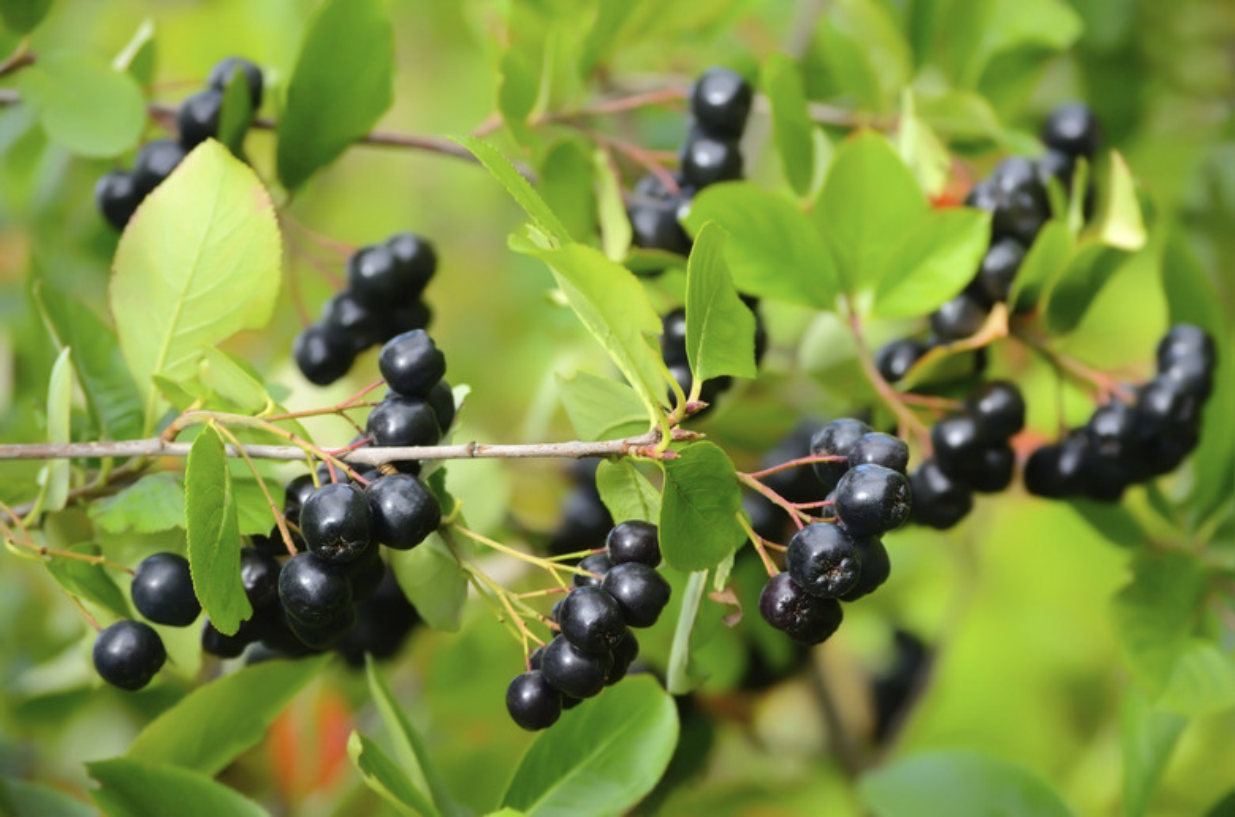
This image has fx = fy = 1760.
(1) will need to grip the green leaf @ (193, 266), how wide is it
Answer in centimetres.
Solution: About 2.2 centimetres.
(2) Range to the green leaf @ (193, 266)? Answer in centimetres.
Solution: About 23.2 centimetres.
(3) Of the cluster of black berry @ (1009, 231) and the glossy black fruit @ (798, 611), which has the smaller depth?
Solution: The glossy black fruit.
(4) How long is the cluster of black berry @ (1009, 231) in actual size? Answer in centimetres.
Solution: About 5.1 centimetres.
